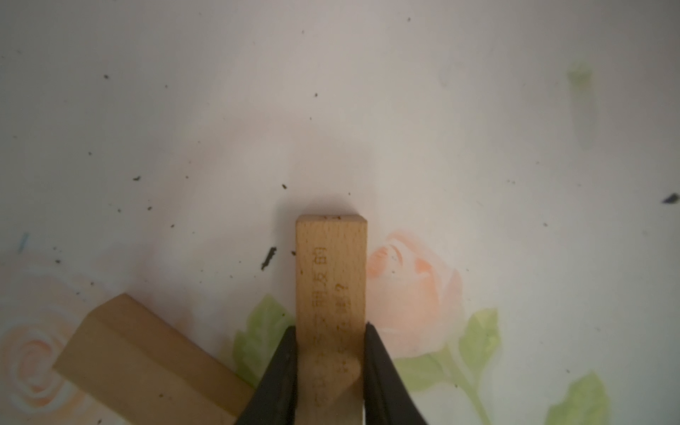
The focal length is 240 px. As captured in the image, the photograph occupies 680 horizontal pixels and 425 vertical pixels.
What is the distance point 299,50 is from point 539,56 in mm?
92

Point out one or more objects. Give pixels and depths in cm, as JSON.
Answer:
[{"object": "block", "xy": [330, 275], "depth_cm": 8.2}]

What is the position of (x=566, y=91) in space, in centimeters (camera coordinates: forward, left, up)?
(9.3, -9.1, 4.1)

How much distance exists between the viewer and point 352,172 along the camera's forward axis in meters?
0.093

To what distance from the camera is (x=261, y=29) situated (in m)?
0.088

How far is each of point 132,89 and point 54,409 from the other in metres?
0.128

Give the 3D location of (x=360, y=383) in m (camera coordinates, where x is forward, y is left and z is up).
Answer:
(0.082, -0.010, -0.057)

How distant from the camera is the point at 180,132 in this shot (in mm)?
91

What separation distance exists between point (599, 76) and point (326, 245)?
12.2 centimetres

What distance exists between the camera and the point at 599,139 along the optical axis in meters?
0.095

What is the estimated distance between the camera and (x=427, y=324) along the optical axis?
0.100 metres

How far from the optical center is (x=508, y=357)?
0.102m

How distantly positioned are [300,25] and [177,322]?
4.70 inches

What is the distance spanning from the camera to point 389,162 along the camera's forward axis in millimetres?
93

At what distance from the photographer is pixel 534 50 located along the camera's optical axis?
91 mm
